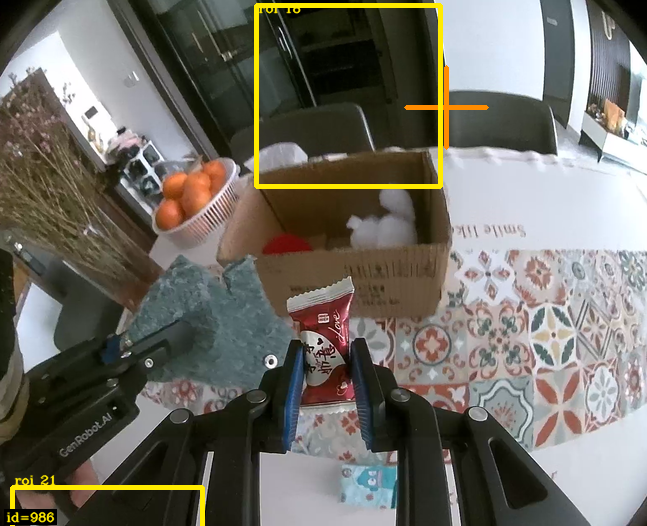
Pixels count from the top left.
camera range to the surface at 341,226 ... 39.5 cm
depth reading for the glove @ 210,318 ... 14.7 cm
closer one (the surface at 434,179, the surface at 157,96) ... the surface at 434,179
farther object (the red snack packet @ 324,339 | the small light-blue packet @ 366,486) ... the small light-blue packet
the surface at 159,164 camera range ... 144.7 cm
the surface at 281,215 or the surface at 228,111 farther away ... the surface at 228,111
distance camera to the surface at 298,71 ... 111.6 cm
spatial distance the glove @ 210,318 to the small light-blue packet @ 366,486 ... 23.1 cm
